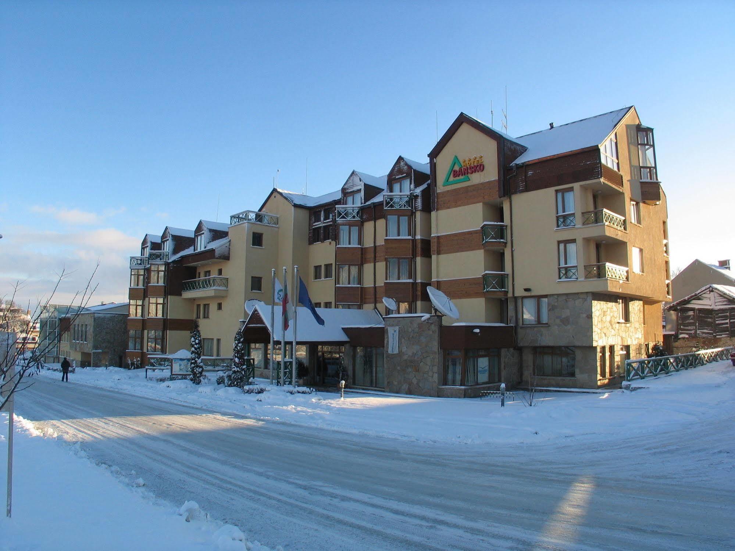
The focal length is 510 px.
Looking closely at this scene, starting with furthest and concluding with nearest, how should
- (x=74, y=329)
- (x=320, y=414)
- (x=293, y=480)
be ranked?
(x=74, y=329)
(x=320, y=414)
(x=293, y=480)

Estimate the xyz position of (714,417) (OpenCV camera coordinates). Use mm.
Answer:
(11281, 4625, 16438)

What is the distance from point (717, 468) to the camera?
424 inches

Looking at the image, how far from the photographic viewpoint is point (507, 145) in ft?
92.9

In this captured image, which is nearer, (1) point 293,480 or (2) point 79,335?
(1) point 293,480

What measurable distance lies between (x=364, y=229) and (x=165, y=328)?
74.8ft

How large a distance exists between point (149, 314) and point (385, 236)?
2690 cm

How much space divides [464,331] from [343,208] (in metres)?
15.8

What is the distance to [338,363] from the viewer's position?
98.3 feet

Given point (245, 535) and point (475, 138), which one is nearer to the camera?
point (245, 535)

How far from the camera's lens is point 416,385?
81.8 ft

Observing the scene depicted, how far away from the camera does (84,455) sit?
38.4ft

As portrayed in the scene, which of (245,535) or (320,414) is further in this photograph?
(320,414)

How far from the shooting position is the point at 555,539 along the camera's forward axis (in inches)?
274

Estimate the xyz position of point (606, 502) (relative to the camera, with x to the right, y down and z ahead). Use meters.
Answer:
(4.03, 3.84, 8.55)

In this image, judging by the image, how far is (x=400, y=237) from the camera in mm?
32656

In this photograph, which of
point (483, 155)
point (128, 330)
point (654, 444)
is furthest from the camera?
point (128, 330)

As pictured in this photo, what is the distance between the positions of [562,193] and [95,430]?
23.2 m

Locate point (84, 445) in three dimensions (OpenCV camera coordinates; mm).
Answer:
(-7394, 4442, 13227)

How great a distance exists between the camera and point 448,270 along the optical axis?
2997cm

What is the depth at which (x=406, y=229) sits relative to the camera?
3300cm

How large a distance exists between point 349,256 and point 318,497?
90.2ft

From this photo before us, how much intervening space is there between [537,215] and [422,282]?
28.2ft
